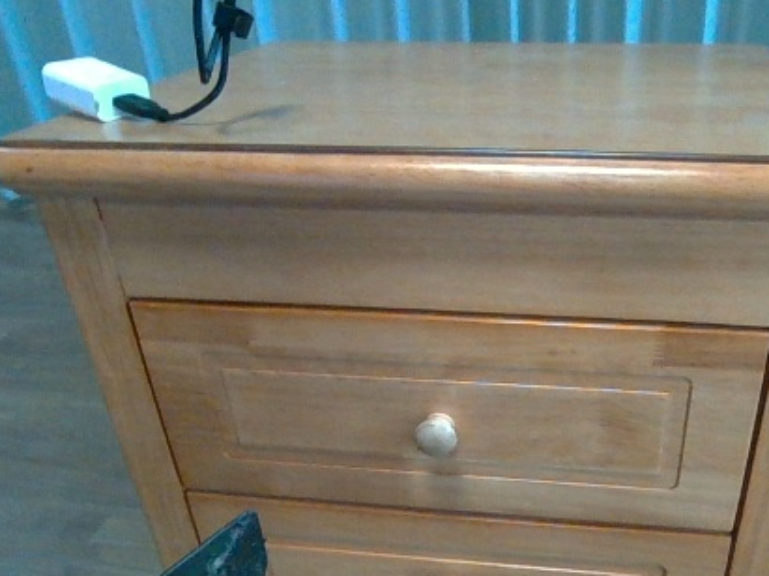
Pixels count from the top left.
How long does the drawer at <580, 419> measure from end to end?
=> 36.8 cm
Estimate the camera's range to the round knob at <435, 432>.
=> 45.0 cm
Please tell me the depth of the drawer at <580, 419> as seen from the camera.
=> 44.3 cm
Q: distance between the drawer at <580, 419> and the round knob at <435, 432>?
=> 8.8 cm
